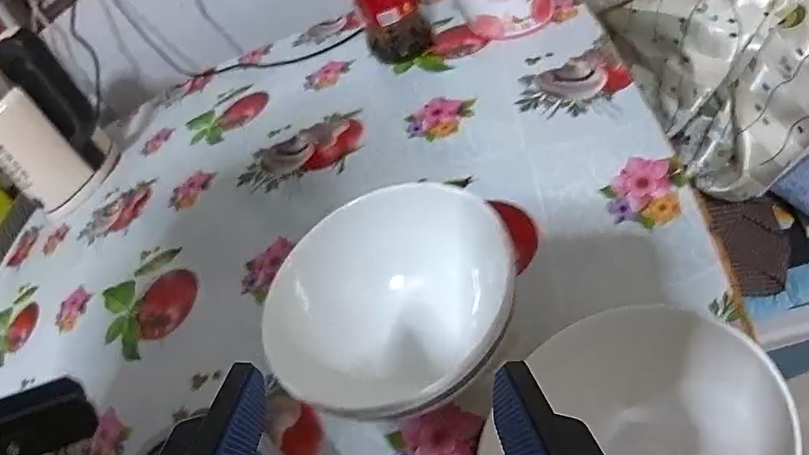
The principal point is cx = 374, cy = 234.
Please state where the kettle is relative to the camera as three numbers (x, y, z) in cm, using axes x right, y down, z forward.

[-41.7, -15.0, 50.0]

